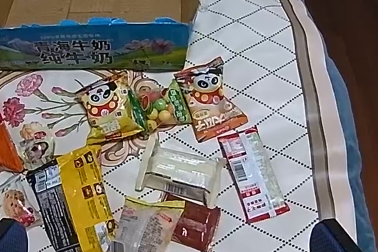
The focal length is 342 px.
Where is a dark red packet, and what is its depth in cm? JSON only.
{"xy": [199, 226], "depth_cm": 44.3}
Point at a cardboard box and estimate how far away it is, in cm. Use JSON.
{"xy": [88, 46], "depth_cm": 48.3}
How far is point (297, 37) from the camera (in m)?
0.554
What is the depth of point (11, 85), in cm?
52.8
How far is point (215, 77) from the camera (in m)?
0.532
